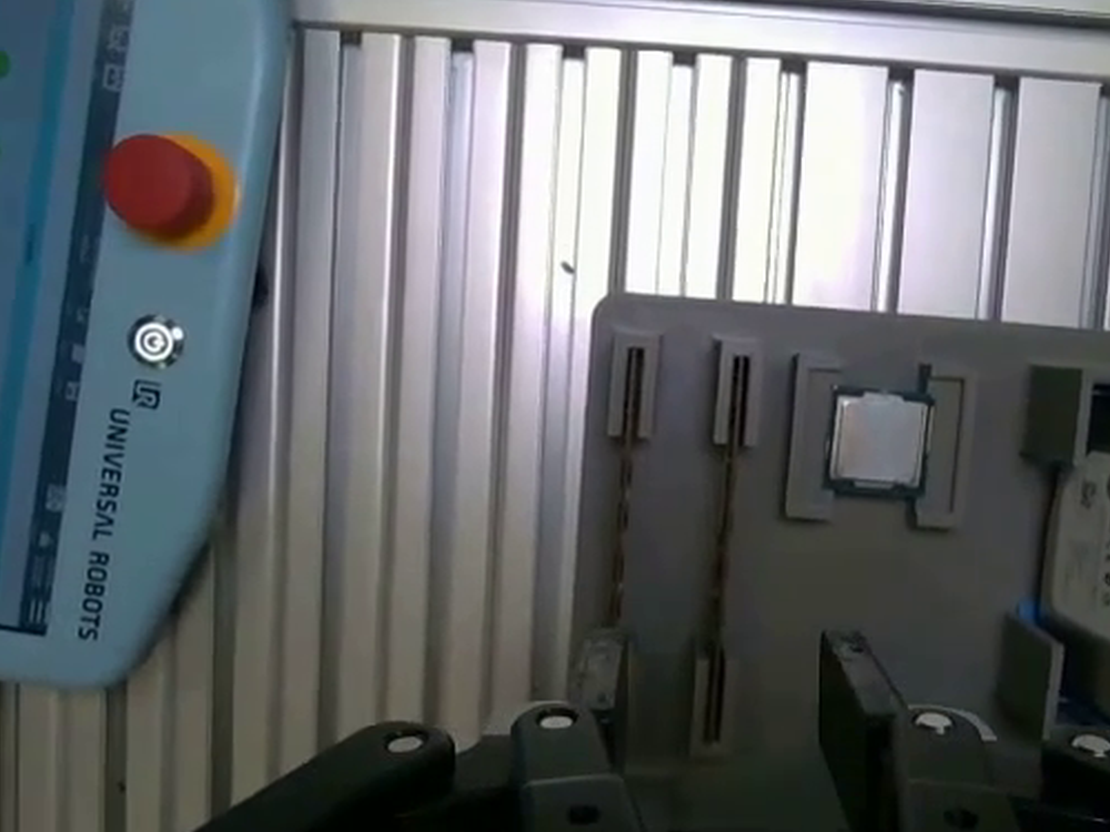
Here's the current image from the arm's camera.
- So how far away from us is the red button at x=158, y=183 in this picture, in inches? No need to be exact.
- Approximately 10 in
- Taking depth into account, what's the distance between the red button at x=158, y=183 and the square silver processor chip at x=878, y=427, in inches? No need to be exact.
- Approximately 10 in
